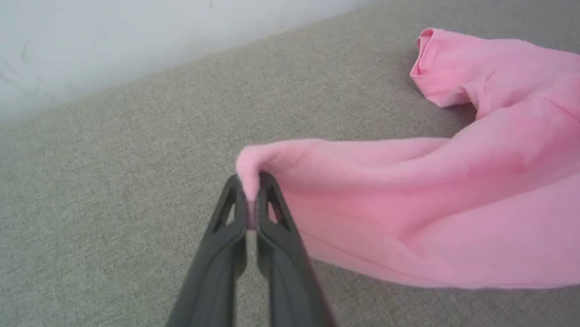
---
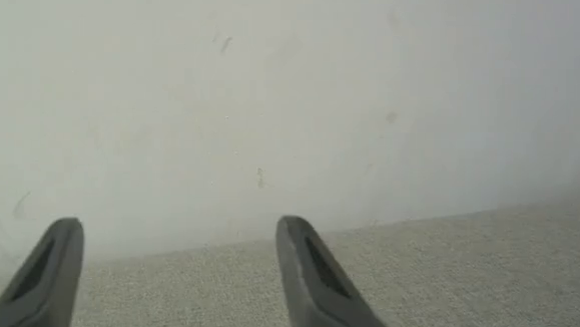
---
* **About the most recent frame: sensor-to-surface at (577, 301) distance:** 28.2 cm
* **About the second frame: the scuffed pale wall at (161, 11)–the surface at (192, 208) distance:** 17.6 cm
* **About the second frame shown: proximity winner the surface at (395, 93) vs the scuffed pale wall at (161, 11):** the scuffed pale wall at (161, 11)
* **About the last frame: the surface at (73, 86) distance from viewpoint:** 36.4 cm
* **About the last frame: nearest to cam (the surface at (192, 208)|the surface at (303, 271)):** the surface at (303, 271)
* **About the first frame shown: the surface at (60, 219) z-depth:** 20.2 cm
